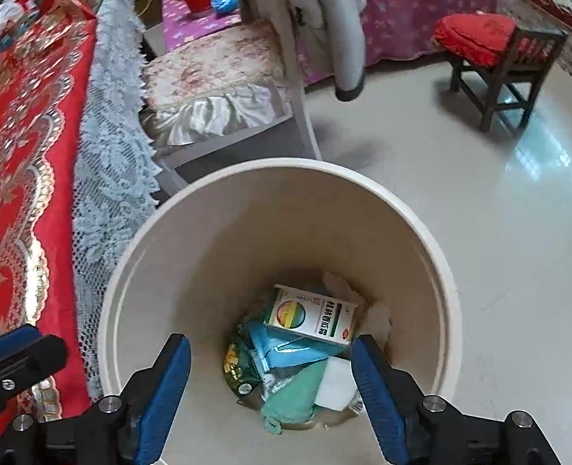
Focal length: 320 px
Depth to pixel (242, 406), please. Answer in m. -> The depth is 0.355 metres.
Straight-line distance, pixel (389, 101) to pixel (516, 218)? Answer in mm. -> 666 millimetres
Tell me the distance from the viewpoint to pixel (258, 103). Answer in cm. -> 68.5 centimetres, roughly.
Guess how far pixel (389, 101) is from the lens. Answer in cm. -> The depth is 117.8 centimetres.
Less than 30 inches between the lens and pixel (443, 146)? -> Nope
